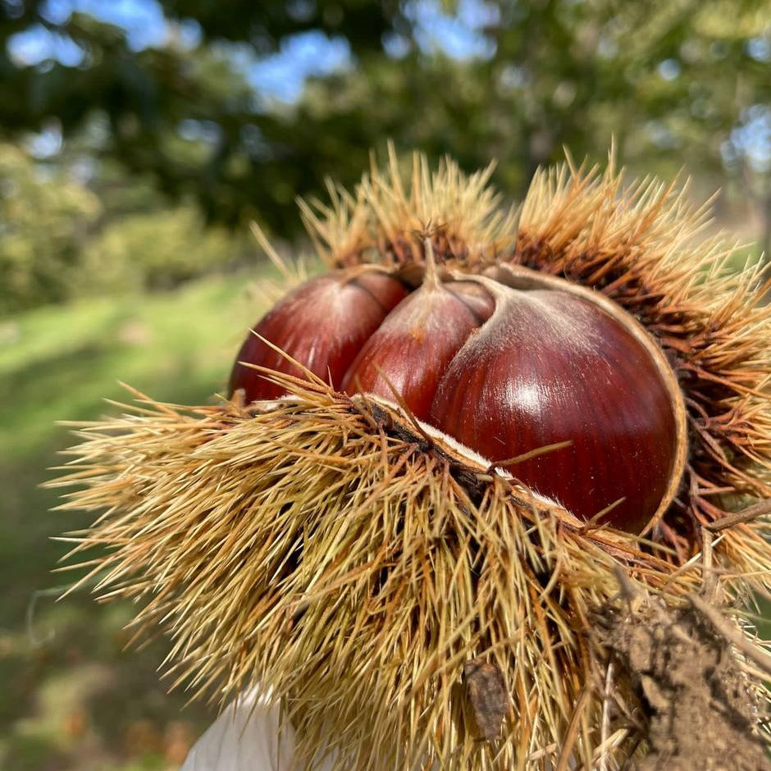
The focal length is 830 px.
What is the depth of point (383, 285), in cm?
11.6
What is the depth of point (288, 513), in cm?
9.2
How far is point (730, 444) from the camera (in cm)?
10.7
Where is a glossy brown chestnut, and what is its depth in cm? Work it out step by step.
Pixel: (563, 401)
Opposite edges: (475, 335), (664, 490)
Size in pixels = sqrt((664 - 475)^2 + (490 - 335)^2) = 244 px
Physical size: about 2.8 cm
Distance from the camera = focal length * physical size / size in pixels = 830 * 2.8 / 244 = 9.5 cm
